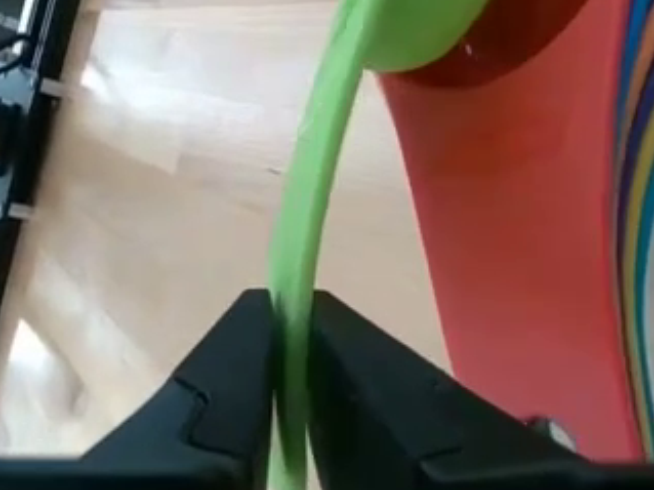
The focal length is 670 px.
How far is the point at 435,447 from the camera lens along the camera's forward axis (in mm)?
60

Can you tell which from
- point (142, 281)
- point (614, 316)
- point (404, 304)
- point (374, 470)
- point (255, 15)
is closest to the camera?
point (374, 470)

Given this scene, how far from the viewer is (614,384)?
4.37 inches

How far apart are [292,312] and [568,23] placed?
0.064 meters

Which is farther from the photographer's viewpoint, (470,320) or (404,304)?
(404,304)

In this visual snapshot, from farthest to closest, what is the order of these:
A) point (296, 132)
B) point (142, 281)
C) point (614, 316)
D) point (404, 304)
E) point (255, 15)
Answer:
point (142, 281) > point (255, 15) > point (296, 132) > point (404, 304) > point (614, 316)

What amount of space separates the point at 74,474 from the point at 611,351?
0.095 metres

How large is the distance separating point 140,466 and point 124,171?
396mm

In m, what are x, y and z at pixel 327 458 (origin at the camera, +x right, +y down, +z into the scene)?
(0.000, 0.027, 0.089)

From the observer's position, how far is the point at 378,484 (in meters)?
0.070

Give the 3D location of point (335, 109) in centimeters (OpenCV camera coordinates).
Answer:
(0.1, -1.8, 9.1)

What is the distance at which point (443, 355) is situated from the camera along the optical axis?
211mm

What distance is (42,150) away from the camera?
1.763ft

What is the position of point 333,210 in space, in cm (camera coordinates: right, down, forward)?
(0.1, -1.3, 25.7)

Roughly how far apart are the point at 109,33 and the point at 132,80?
7.0 cm

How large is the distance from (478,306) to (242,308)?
0.051m

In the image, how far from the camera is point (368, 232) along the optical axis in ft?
0.794

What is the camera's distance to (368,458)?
0.237 ft

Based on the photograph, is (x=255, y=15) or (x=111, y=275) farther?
(x=111, y=275)

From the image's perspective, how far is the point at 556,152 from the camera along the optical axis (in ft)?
0.363

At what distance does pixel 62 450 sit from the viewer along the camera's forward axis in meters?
0.411

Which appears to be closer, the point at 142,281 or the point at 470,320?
the point at 470,320

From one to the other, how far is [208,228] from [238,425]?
0.267 m
